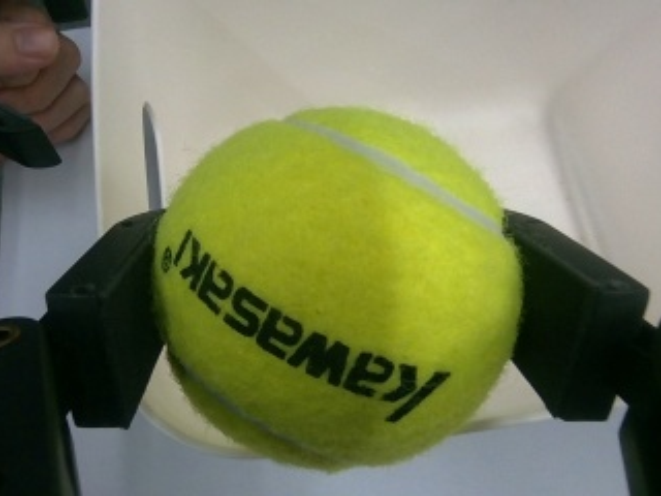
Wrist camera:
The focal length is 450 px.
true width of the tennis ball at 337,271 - 6.2 centimetres.
